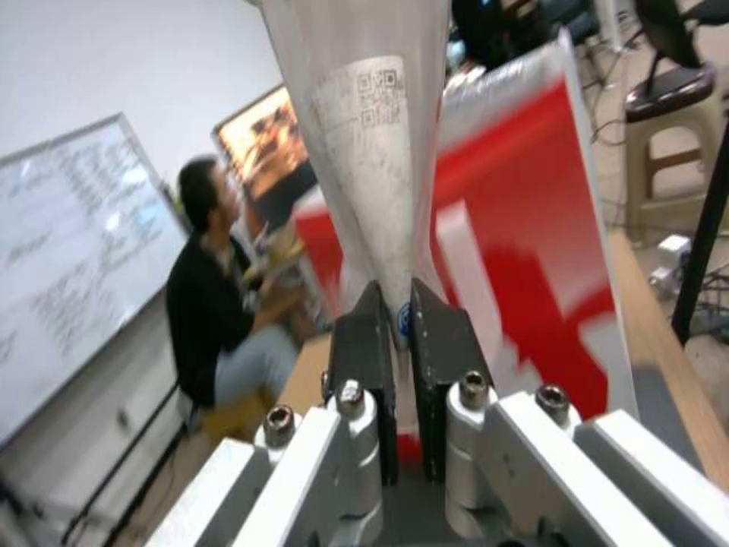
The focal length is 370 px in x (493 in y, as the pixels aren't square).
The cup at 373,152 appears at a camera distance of 0.13 m.
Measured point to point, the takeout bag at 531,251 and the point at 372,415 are 0.25 m apart.
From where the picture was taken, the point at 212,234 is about 1.62 m away.
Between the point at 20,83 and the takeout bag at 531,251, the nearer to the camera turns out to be the takeout bag at 531,251.
